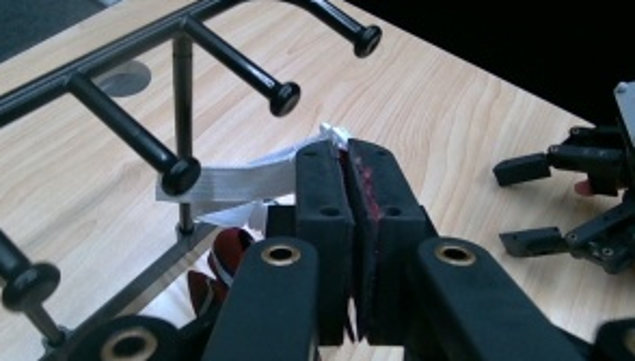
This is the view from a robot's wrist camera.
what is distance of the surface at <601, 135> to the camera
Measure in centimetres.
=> 34.7
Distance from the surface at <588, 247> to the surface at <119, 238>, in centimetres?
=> 30.6
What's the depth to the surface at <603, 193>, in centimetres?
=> 37.6
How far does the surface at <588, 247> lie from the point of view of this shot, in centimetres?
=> 31.3
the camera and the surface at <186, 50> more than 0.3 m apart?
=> no
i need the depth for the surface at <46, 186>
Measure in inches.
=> 12.6
